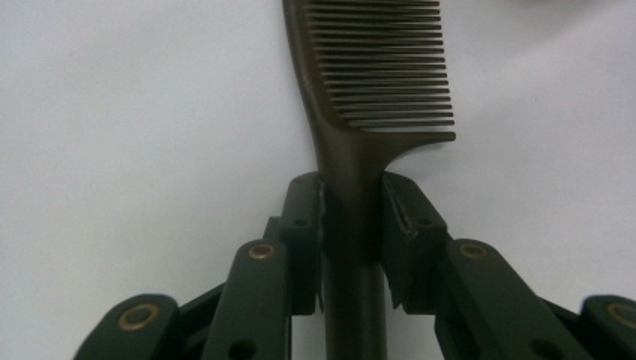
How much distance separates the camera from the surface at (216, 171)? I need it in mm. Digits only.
109

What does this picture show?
A dark brown comb is between the black jaws of a gripper, with a plain white surface behind it.

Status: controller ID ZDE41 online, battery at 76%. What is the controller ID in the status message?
ZDE41

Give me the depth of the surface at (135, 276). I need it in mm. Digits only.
110

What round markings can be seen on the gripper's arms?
Brass-coloured rings around the joints

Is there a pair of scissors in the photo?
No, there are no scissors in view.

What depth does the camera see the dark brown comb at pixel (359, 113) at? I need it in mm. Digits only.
91

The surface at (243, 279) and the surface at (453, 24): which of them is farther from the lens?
surface at (453, 24)

